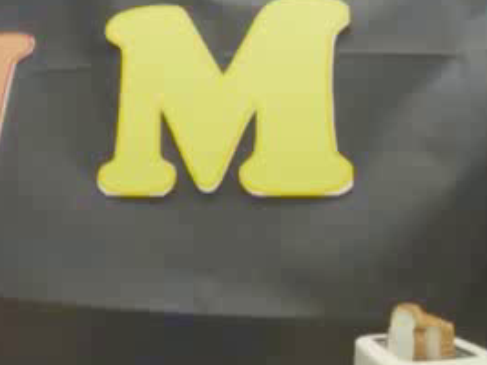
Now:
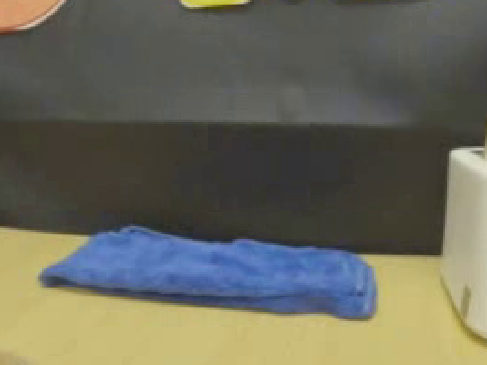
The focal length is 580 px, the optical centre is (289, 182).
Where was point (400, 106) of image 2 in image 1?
[308, 300]
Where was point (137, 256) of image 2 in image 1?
out of view
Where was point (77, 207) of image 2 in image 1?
out of view
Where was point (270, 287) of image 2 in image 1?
out of view
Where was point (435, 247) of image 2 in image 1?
out of view
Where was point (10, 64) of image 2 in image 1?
out of view
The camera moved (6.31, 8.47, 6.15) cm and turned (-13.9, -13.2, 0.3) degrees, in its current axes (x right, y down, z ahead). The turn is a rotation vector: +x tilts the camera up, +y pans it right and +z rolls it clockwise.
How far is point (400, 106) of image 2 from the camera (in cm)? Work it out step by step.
Match in image 1: (308, 300)
Lens distortion: too large to triangulate
Estimated depth ~ 67.1 cm
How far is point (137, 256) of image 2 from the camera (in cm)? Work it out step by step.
Match in image 1: out of view, so can't triangulate
Estimated depth ~ 65.6 cm
